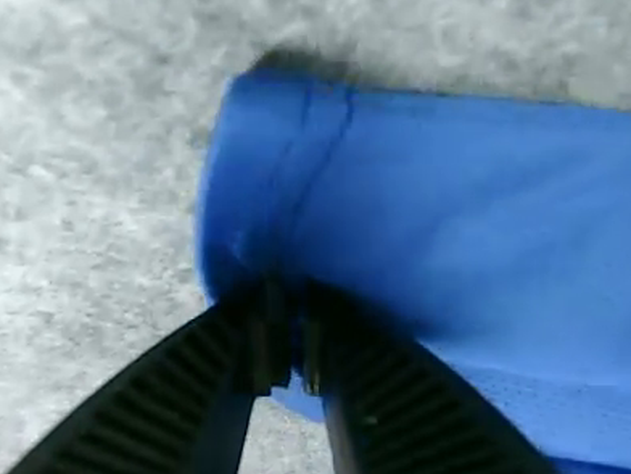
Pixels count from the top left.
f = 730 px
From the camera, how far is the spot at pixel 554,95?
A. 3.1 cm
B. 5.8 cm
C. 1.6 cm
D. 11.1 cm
D
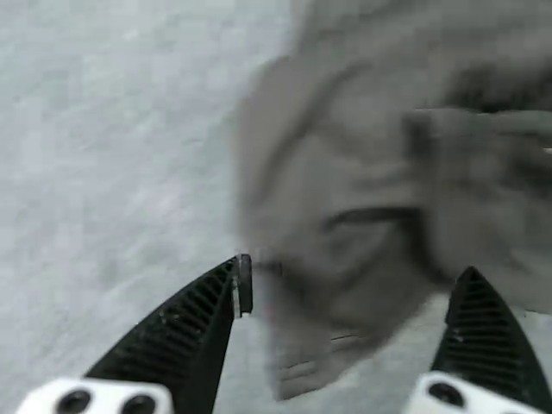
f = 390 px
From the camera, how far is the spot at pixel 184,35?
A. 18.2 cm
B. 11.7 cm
A
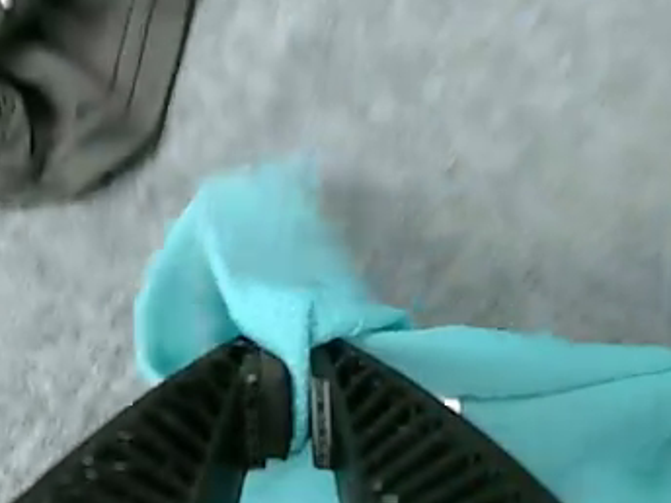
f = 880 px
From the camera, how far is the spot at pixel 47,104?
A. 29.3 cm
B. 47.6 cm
A
